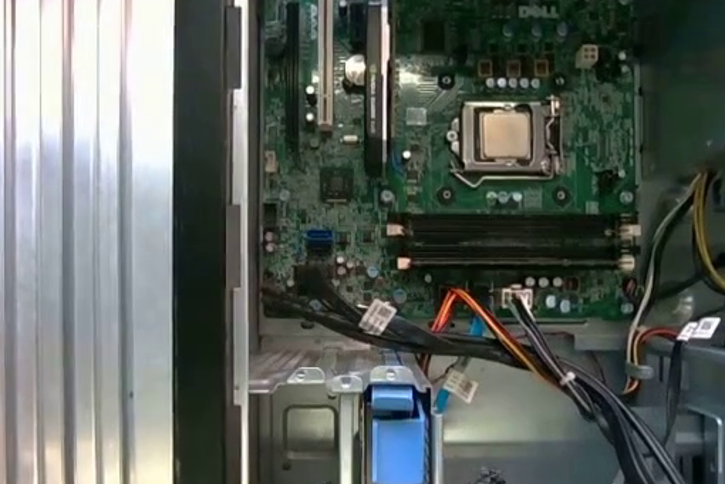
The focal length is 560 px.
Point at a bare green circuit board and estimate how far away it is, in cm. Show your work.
Location: (496, 34)
Edge pixels: (263, 132), (634, 132)
Size in the image = 634 − 263 = 371 px
True size ≈ 24.5 cm
Distance = focal length × true size ÷ size in the image = 560 × 24.5 ÷ 371 = 37.0 cm
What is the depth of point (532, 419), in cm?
38.5
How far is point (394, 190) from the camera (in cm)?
36.7
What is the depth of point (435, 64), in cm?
36.9
